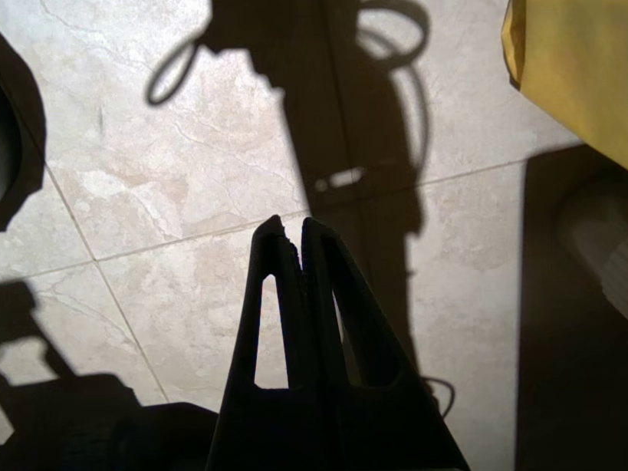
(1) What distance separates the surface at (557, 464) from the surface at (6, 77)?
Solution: About 37.1 inches.
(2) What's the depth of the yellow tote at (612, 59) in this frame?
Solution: About 15.1 inches.
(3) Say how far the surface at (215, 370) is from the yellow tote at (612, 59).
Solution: About 21.1 inches.
